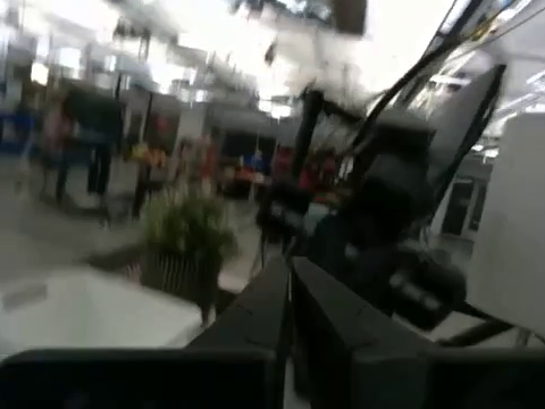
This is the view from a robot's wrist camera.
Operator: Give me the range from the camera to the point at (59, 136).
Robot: 169.9 in
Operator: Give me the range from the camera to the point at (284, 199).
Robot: 13.5 in
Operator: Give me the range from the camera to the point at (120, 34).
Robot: 177.2 in
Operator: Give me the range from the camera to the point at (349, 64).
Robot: 198.6 in
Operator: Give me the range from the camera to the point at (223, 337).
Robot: 2.4 in
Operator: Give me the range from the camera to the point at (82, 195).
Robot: 176.5 in
